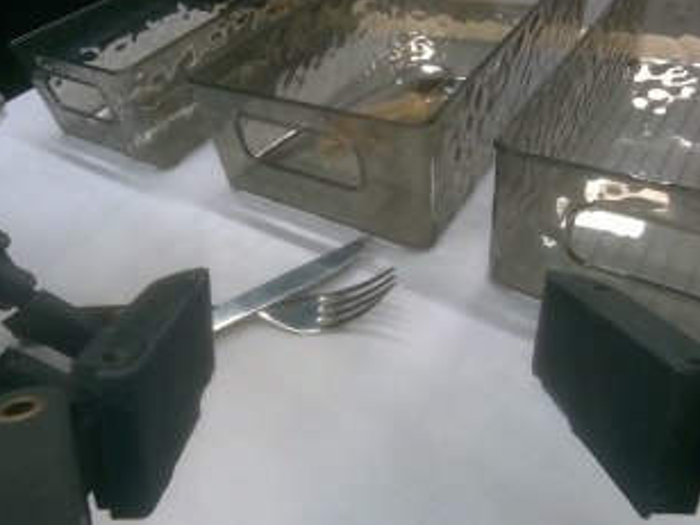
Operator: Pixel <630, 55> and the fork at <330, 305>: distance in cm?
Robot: They're about 28.4 centimetres apart.
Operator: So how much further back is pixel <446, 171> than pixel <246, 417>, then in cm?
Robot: It's 3.6 centimetres farther away.
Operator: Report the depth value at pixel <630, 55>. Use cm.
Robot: Approximately 35.1 centimetres.
